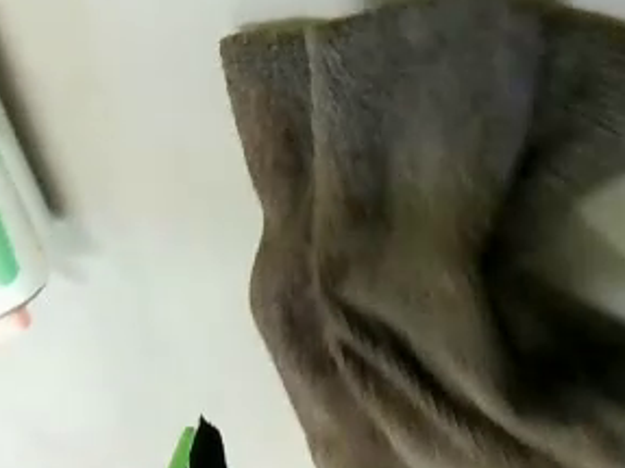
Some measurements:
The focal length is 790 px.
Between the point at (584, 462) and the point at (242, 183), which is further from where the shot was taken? The point at (242, 183).
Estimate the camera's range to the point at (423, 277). 17.5 cm.
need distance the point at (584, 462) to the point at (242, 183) 12.4 cm.
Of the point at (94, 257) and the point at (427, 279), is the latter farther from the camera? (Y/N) N.
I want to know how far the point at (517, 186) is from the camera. 17.0 cm.
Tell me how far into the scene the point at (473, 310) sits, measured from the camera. 17.3 cm.
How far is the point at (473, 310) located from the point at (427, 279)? 1.2 cm.
